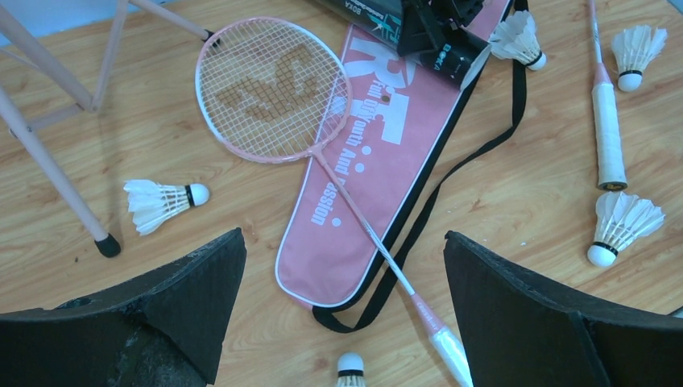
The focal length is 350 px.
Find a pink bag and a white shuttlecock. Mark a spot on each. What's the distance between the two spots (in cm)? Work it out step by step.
Pink bag: pixel (382, 152), depth ≈ 44.0 cm
White shuttlecock: pixel (636, 46), depth ≈ 49.8 cm
Offset in the image plane ≈ 40.7 cm
Depth offset = 49.8 - 44.0 = 5.8 cm
Total distance = √(offset in the image plane² + depth offset²) = √(40.7² + 5.8²) = 41.1 cm
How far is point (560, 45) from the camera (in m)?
0.54
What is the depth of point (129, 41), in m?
0.52
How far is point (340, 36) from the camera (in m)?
0.54
